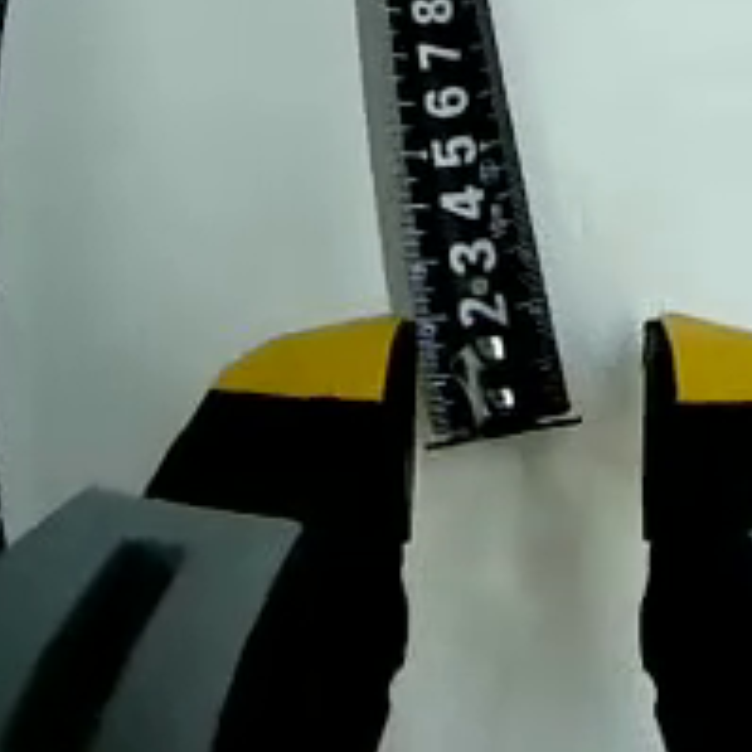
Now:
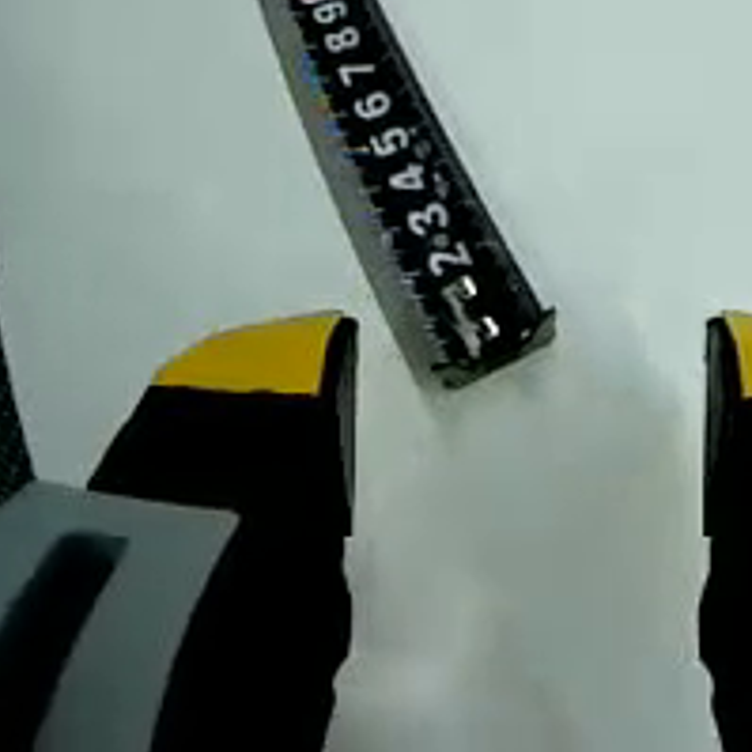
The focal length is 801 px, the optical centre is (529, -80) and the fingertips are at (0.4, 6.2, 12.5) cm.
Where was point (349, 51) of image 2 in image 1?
[437, 26]
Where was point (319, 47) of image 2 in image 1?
[403, 13]
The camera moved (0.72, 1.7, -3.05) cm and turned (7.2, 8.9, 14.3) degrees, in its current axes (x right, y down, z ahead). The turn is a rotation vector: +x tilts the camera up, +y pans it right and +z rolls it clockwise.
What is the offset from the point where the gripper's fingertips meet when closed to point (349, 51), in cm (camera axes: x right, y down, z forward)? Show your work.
Match in image 1: (437, 26)
Lens distortion: small
Corrected for the turn = (437, 26) rotated by (-7.2, -8.9, -14.3) degrees = (349, 171)
Shift in y = 171 − 51 = 120 px
Pixels from centre = 171 − (-80) = 251 px
Depth = (focal length × move down − pixels from centre × move ahead) ÷ shift = (801 × 1.7 − 251 × (-3.05)) ÷ 120 = (1361.7 − (-765.55)) ÷ 120 = 2127.25 ÷ 120 = 17.7 cm
Right of the camera = (x − centre x) × depth ÷ focal length = (349 − 529) × 17.7 ÷ 801 = -4.0 cm
Down from the camera = (y − centre y) × depth ÷ focal length = (51 − (-80)) × 17.7 ÷ 801 = 2.9 cm
From the fingertips = (right, down, depth) − fingertips = (-4.0, 2.9, 17.7) − (0.4, 6.2, 12.5) = (-4.4, -3.3, 5.2) cm
Is that point where the fingertips would close? no
